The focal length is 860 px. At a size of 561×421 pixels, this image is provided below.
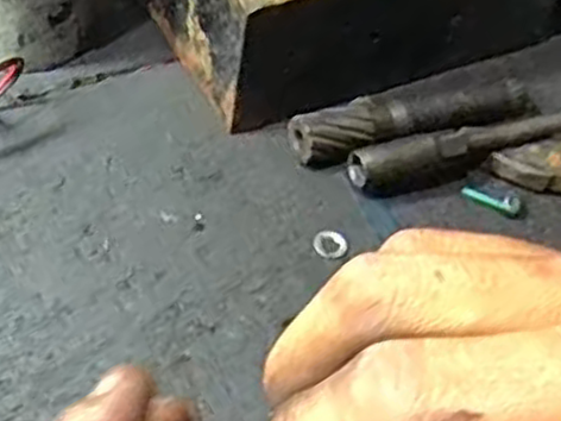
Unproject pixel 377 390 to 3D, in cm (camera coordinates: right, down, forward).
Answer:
(1.8, 3.4, 16.9)

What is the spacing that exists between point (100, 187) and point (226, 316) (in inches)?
3.24

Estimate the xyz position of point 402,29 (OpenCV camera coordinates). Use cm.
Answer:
(6.0, -9.2, 45.0)

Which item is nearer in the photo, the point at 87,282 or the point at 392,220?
the point at 87,282

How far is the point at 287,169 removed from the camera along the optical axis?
39.5cm

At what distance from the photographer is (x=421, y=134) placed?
389 mm

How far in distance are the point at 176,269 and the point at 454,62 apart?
20.2cm

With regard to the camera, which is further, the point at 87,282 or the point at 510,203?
the point at 510,203

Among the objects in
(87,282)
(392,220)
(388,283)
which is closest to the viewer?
(388,283)

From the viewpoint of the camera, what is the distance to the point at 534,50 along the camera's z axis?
18.66 inches

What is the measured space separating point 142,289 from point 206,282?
2.7 centimetres

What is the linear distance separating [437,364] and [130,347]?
0.185 metres

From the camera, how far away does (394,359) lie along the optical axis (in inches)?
6.70

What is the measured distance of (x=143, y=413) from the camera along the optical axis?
0.187 meters

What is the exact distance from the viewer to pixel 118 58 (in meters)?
0.426

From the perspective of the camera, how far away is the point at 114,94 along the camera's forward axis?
0.411 meters

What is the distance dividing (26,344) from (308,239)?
12.7 centimetres

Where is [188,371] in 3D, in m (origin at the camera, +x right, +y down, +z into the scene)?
(-0.036, 0.062, 0.329)

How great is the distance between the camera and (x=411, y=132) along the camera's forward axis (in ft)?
1.318

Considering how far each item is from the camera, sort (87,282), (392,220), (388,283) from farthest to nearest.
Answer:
1. (392,220)
2. (87,282)
3. (388,283)

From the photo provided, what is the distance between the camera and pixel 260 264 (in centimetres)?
36.3

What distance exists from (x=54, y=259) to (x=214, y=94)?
115 mm
